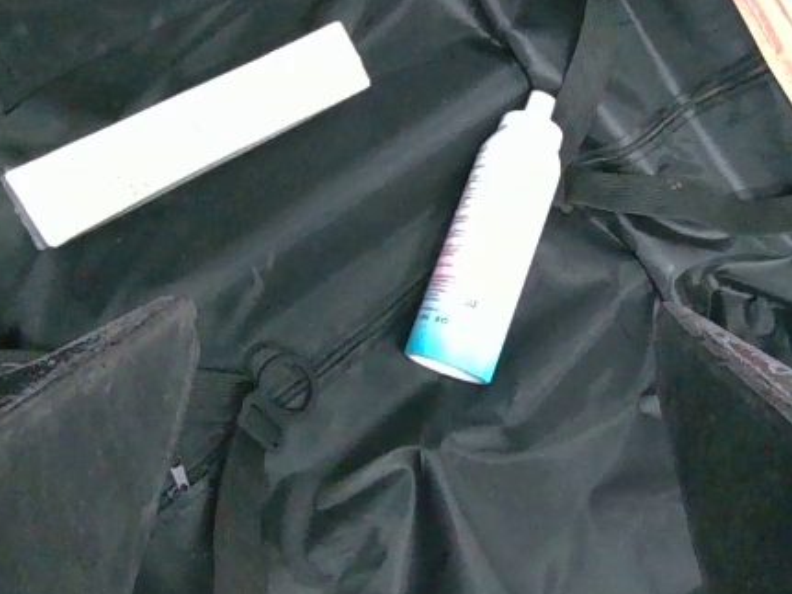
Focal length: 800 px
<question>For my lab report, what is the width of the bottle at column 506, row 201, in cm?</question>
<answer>About 4.4 cm.</answer>
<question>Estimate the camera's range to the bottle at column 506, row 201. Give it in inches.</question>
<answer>Looks like 15.8 in.</answer>
